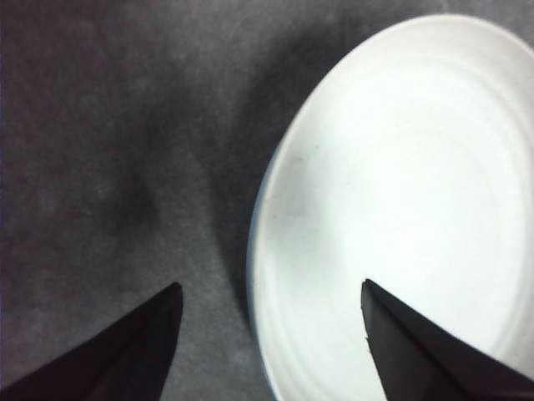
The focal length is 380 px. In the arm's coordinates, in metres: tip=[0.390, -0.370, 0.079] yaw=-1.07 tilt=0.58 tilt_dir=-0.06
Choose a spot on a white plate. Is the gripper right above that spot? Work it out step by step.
White plate: pixel (400, 210)
Spot straight below the gripper: (251, 284)
Offset right in the image ~ 0.081 m
Offset up in the image ~ 0.033 m
Image right, in the arm's axes = (cos(yaw), sin(yaw)) = (cos(-1.07), sin(-1.07)) = (0.480, -0.877)
Image up, in the arm's axes = (-sin(yaw), cos(yaw)) = (0.877, 0.480)
Move = offset right * image right + offset up * image up = 0.081 * (0.480, -0.877) + 0.033 * (0.877, 0.480) = (0.068, -0.055) m
Goal = tip + move = (0.390, -0.370) + (0.068, -0.055) = (0.458, -0.425) m
Length of the move = sqrt(0.068**2 + (-0.055)**2) = 0.087 m
Lined up (within 0.02 m)? 0.087 >= 0.02, so no
